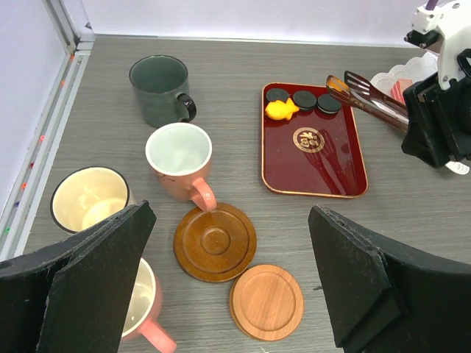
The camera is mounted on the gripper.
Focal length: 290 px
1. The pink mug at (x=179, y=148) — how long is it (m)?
The longest side of the pink mug at (x=179, y=148) is approximately 0.108 m.
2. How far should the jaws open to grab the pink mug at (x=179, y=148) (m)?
The breadth of the pink mug at (x=179, y=148) is about 0.067 m.
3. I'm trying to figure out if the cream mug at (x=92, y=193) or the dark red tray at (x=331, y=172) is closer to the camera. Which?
The nearer to the camera, of the cream mug at (x=92, y=193) and the dark red tray at (x=331, y=172), is the cream mug.
